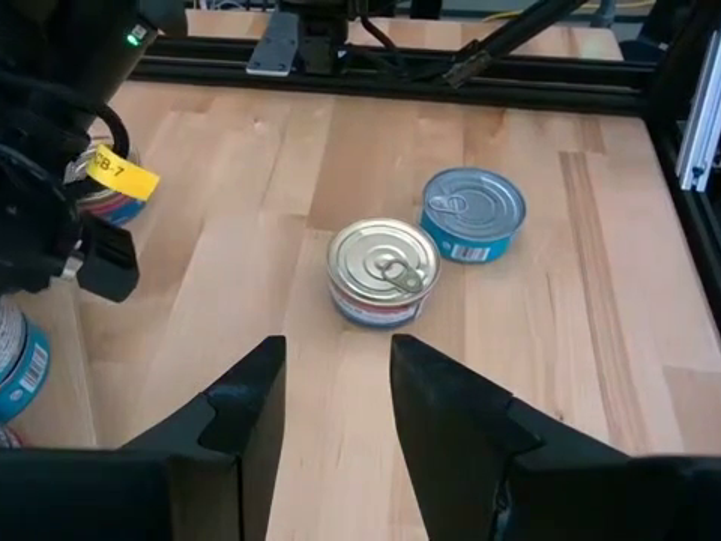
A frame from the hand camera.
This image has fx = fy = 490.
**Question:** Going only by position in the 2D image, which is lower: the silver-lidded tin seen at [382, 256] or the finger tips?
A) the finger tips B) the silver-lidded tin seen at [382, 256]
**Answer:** A

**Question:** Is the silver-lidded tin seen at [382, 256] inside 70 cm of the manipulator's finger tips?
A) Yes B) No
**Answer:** A

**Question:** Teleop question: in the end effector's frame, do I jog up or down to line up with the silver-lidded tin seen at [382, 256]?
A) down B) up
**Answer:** A

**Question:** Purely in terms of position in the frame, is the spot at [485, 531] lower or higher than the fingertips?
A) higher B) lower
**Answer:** B

